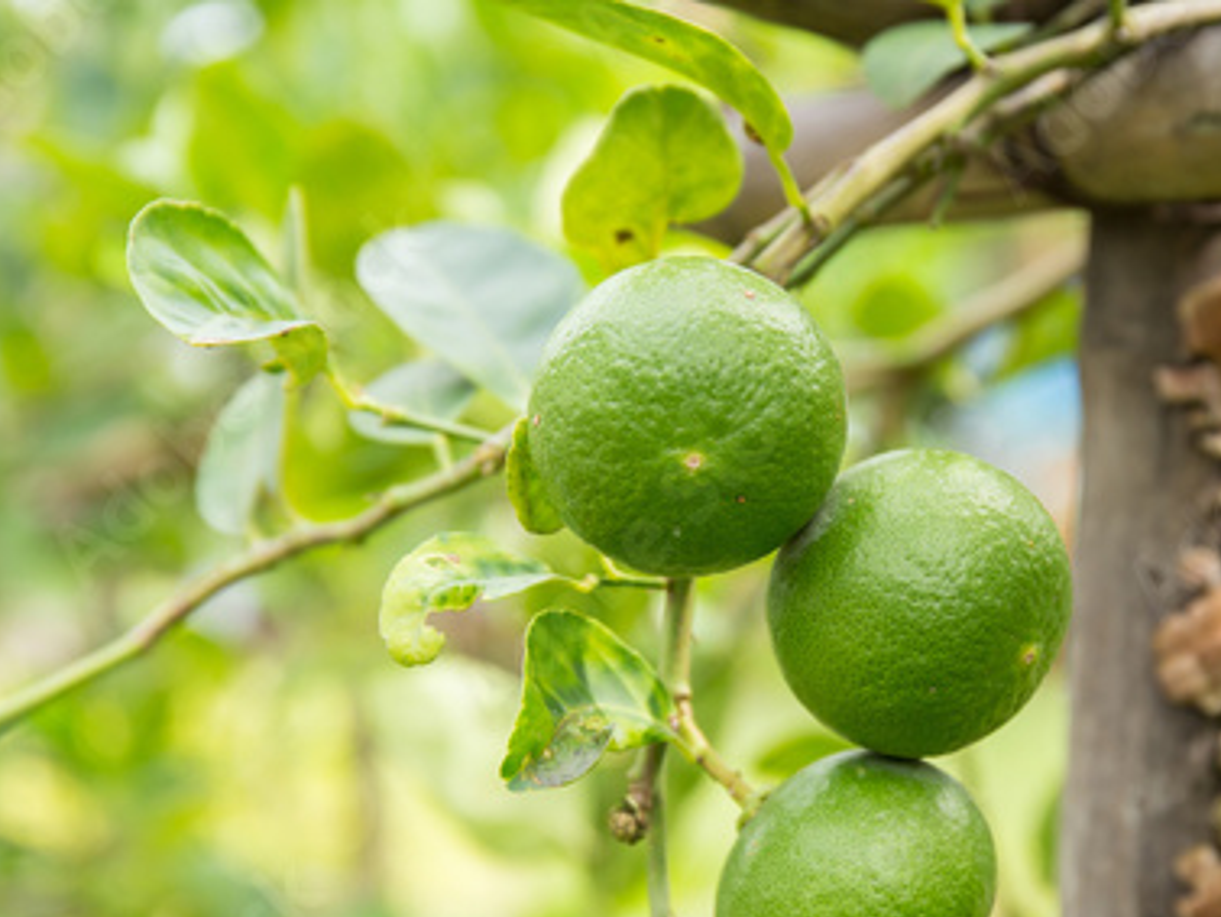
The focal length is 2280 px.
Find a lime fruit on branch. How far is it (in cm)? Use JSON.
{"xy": [688, 416], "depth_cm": 32.8}
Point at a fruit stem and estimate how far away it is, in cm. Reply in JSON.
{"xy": [659, 866], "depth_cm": 33.6}
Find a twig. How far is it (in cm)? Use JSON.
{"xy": [652, 779], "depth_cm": 34.2}
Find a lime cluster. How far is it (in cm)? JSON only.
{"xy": [846, 623], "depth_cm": 34.0}
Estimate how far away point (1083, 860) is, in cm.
45.6
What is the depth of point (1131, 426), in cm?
45.1
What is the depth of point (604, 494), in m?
0.327
